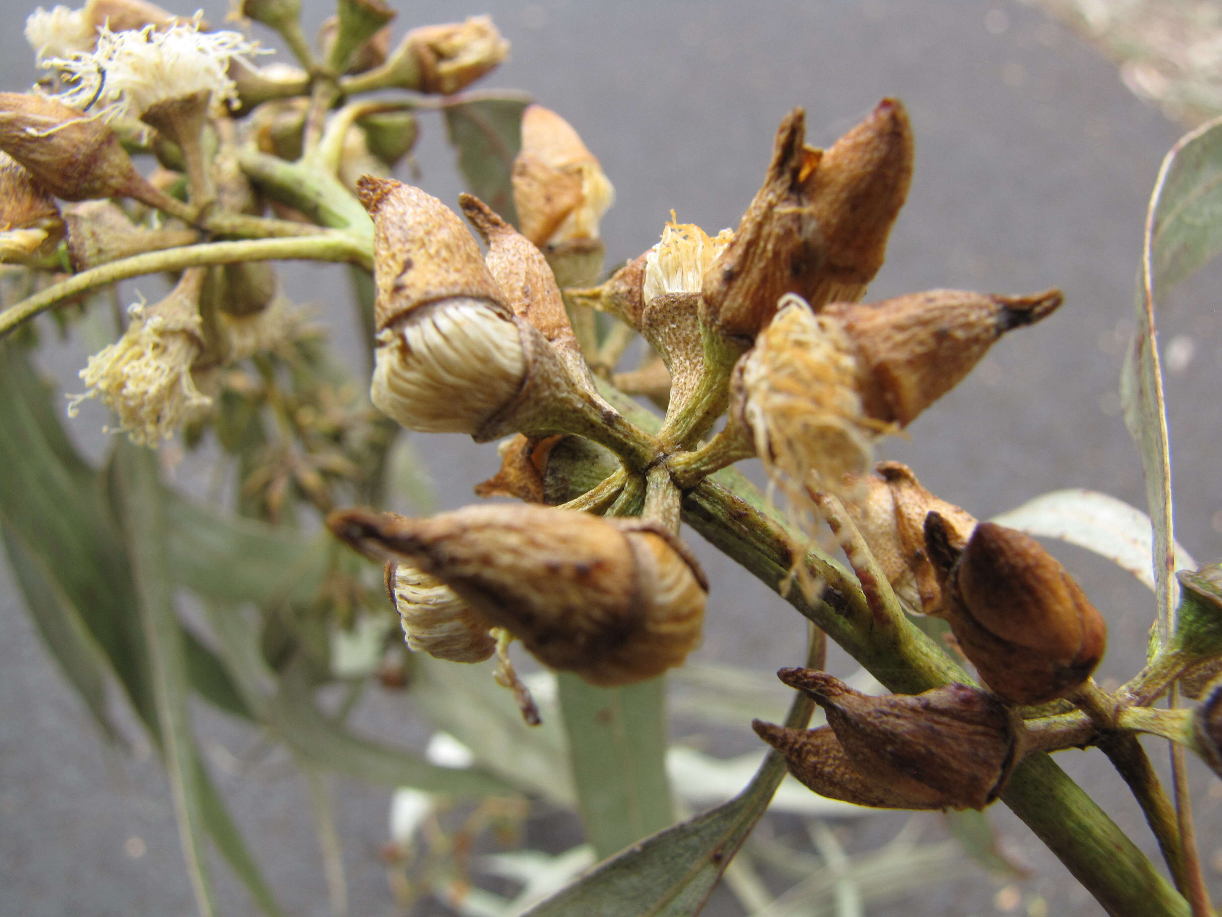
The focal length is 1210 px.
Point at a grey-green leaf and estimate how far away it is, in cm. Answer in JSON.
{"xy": [617, 760], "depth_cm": 10.1}
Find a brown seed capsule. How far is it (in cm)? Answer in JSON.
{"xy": [555, 582], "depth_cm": 4.7}
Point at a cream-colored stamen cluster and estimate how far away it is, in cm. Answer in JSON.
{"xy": [152, 67], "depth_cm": 7.0}
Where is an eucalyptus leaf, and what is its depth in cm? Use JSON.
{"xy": [1095, 527], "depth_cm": 8.0}
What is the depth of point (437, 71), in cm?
8.7
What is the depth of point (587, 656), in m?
0.048
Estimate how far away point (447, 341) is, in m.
0.051
